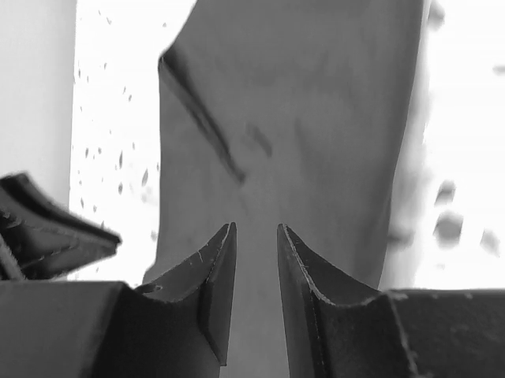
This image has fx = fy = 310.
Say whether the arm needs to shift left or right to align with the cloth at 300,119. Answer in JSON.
{"answer": "right"}

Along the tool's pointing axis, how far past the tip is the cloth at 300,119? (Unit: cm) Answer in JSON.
{"answer_cm": 11.2}

